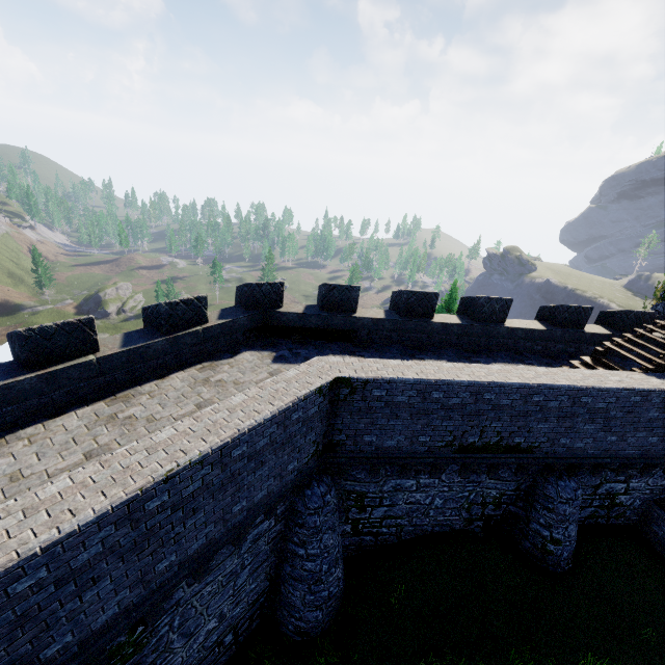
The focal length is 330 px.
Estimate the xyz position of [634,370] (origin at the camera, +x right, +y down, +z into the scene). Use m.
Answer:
(9.55, 1.20, 10.52)

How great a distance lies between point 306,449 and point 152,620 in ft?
14.0

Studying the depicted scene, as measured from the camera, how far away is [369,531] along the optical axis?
11.6 metres

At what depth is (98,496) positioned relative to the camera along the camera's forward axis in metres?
4.58

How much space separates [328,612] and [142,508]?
8368mm

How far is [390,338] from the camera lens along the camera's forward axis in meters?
12.4

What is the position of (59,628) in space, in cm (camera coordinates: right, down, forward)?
(-371, 403, 453)

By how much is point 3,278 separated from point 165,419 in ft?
333

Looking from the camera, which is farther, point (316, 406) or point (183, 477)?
point (316, 406)

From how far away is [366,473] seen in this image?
34.0 feet

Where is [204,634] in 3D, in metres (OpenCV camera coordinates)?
(-3.25, 7.65, 8.42)

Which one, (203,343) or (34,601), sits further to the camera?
(203,343)

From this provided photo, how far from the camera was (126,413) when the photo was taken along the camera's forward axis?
759 centimetres

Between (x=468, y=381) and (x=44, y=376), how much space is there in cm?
971

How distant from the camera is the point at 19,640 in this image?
4137mm

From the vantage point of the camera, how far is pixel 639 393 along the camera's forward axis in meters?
9.56

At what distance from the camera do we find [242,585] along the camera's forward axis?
9.09m

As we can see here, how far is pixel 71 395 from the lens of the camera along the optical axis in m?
7.45

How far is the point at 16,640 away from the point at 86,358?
495 centimetres

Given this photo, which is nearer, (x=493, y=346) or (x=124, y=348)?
(x=124, y=348)

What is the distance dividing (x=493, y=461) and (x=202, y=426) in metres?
8.69

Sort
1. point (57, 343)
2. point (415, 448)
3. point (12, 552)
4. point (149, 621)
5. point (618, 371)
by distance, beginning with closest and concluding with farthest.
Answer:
point (12, 552) → point (149, 621) → point (57, 343) → point (415, 448) → point (618, 371)

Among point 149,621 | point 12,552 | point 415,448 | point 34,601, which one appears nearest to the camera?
point 12,552
